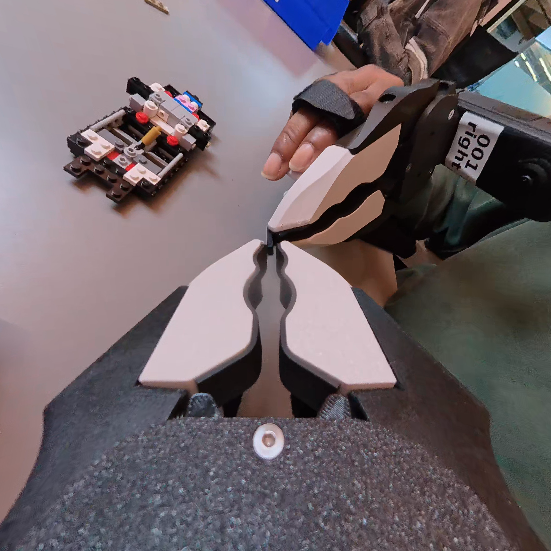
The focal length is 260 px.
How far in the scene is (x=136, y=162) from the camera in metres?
0.166

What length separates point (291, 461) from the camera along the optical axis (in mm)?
48

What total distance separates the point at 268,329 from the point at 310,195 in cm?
10.1

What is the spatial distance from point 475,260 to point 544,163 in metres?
0.143

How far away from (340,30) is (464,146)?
2.535 feet

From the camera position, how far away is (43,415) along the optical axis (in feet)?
0.356

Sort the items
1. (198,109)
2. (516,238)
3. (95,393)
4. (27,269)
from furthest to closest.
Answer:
(516,238) → (198,109) → (27,269) → (95,393)

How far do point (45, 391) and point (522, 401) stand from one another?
27.9 cm

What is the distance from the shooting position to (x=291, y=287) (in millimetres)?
95

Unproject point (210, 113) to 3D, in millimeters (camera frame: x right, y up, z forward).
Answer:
(-64, 160, 245)

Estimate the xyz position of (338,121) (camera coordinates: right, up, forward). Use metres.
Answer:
(0.036, 0.087, 0.141)

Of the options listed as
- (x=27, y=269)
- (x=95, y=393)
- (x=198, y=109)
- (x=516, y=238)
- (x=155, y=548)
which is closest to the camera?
(x=155, y=548)

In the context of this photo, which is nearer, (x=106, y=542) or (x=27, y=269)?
(x=106, y=542)

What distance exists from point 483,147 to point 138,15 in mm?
329

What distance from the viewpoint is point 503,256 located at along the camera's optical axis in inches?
9.46

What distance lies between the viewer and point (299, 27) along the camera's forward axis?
515 millimetres

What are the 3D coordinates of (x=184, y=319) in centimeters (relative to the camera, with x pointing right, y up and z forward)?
(-2.8, -1.3, 8.0)

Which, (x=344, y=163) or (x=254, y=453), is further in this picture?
(x=344, y=163)

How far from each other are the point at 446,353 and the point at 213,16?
1.594 ft

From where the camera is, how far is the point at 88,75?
182 millimetres

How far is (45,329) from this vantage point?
119mm

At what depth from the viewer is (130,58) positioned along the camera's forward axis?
0.213 metres
